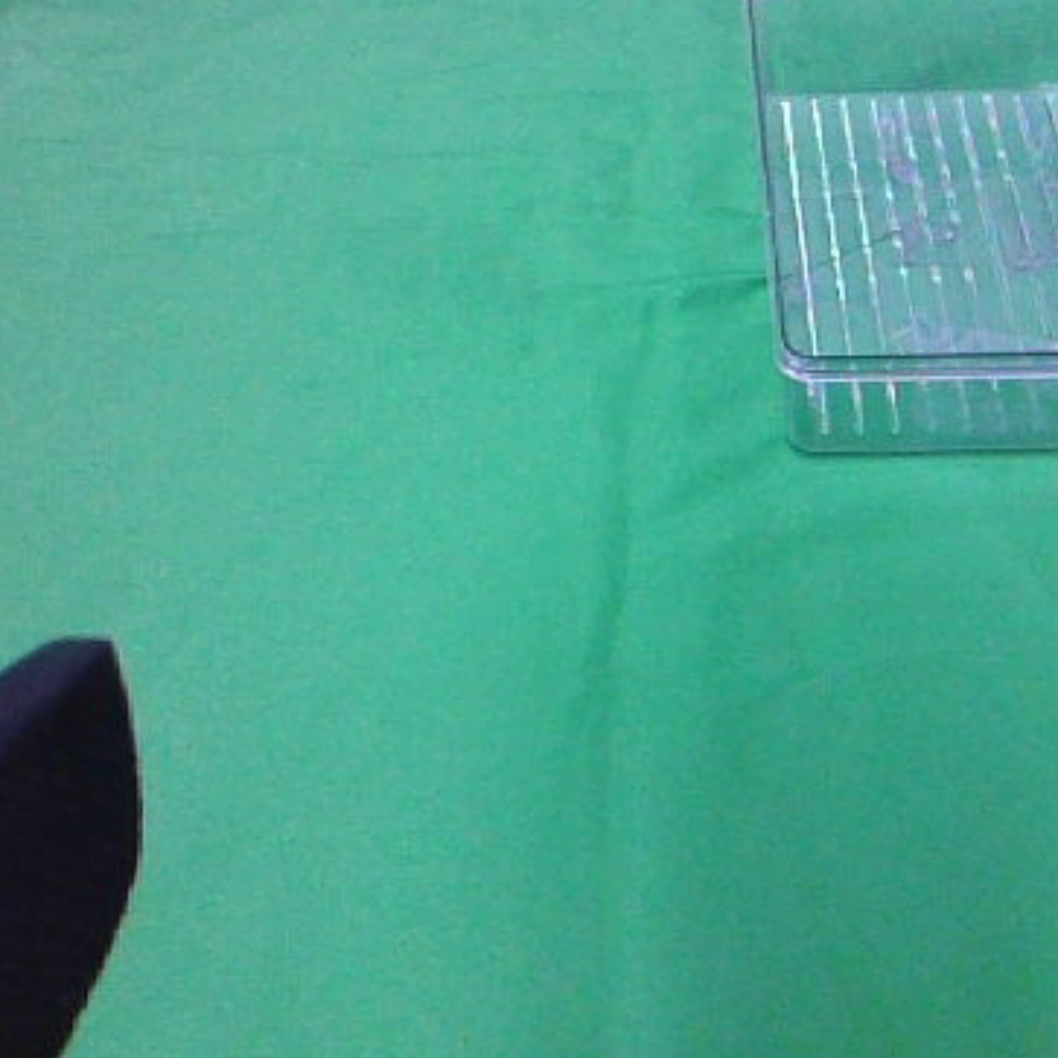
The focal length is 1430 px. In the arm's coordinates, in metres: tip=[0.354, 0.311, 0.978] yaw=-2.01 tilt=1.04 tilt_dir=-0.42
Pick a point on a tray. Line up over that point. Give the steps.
Tray: at (969, 199)
Spot straight below the gripper: below the picture
Offset right in the picture ~ 0.115 m
Offset up in the picture ~ 0.315 m
Picture right, in the arm's axes = (cos(yaw), sin(yaw)) = (cos(-2.01), sin(-2.01)) = (-0.425, -0.905)
Picture up, in the arm's axes = (-sin(yaw), cos(yaw)) = (0.905, -0.425)
Move = offset right * picture right + offset up * picture up = 0.115 * (-0.425, -0.905) + 0.315 * (0.905, -0.425) = (0.236, -0.238) m
Target = tip + move = (0.354, 0.311) + (0.236, -0.238) = (0.590, 0.073) m
Length of the move = sqrt(0.236**2 + (-0.238)**2) = 0.335 m
Lined up to begin with (within 0.02 m)? 0.335 >= 0.02, so no
